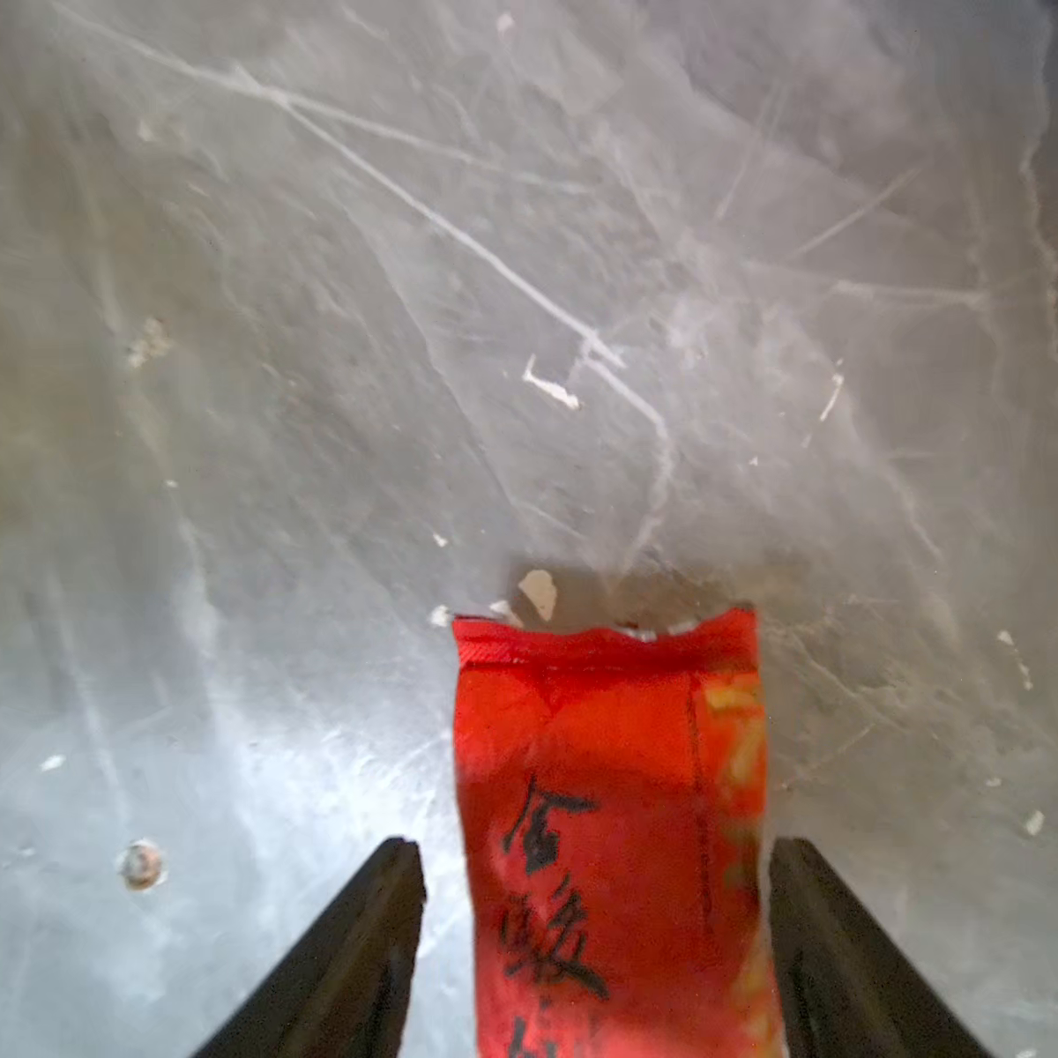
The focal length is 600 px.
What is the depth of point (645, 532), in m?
0.124
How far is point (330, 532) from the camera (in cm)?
12.7
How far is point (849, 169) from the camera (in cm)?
12.1
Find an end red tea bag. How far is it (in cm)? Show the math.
Pixel: (610, 733)
Opposite edges: (465, 846), (761, 830)
Size in pixels = sqrt((761 - 465)^2 + (846 - 830)^2) = 296 px
Physical size ≈ 5.0 cm
Depth = focal length * physical size / size in pixels = 600 * 5.0 / 296 = 10.1 cm
